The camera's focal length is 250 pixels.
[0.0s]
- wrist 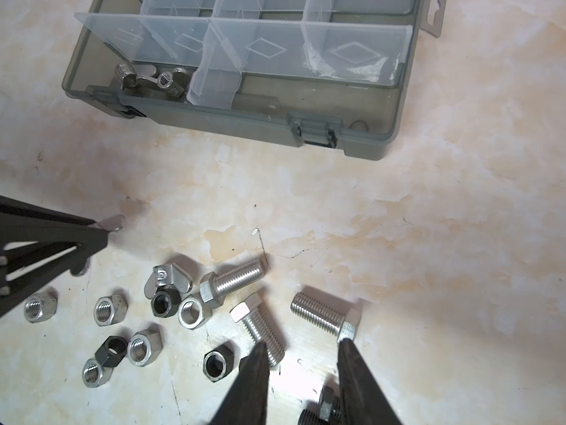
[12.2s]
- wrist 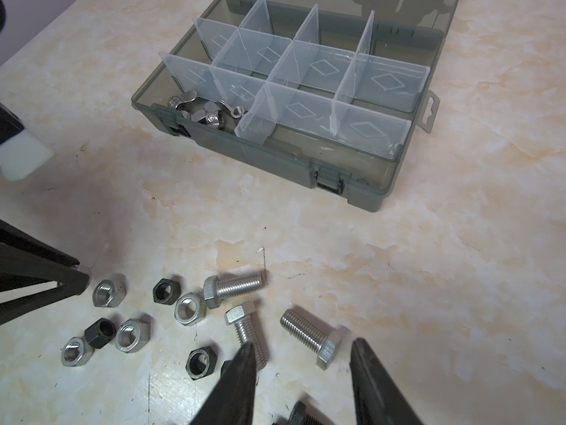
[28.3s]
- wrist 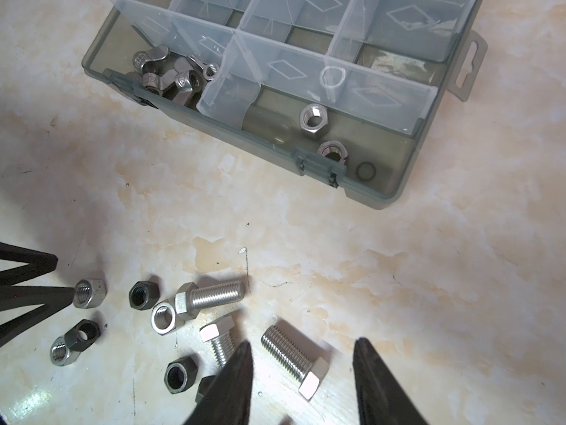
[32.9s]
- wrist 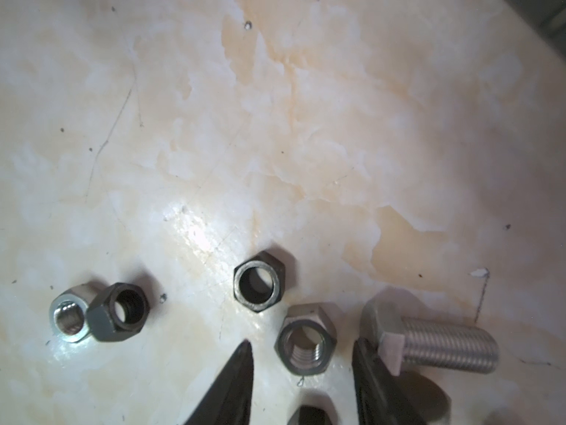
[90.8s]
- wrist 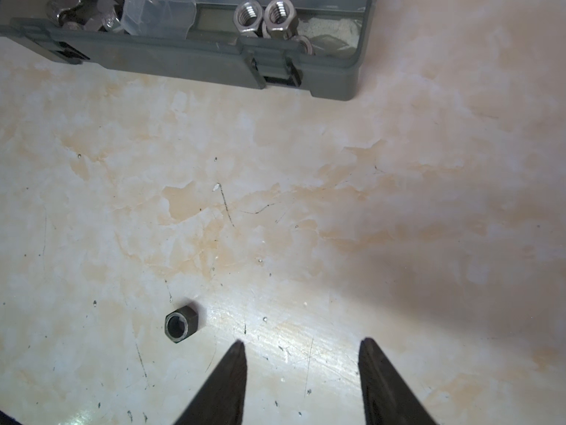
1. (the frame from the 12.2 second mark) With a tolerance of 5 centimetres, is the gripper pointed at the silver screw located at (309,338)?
Nope
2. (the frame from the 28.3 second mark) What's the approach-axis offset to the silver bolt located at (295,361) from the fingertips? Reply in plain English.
About 4.8 centimetres, forward only.
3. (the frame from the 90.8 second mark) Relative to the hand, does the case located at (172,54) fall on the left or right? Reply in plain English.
Should be left.
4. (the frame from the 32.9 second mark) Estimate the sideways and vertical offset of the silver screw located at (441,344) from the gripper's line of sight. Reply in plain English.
Move the gripper 5.4 centimetres to the right and 0.2 centimetres up.
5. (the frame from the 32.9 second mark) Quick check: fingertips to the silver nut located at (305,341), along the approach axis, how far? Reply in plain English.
1.4 centimetres in the pointing direction.
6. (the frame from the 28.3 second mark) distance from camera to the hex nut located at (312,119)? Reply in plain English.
About 21.8 centimetres from the camera.
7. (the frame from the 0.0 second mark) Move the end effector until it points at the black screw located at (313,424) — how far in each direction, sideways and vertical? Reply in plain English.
The offset is 0.9 centimetres to the right and 11.0 centimetres down.
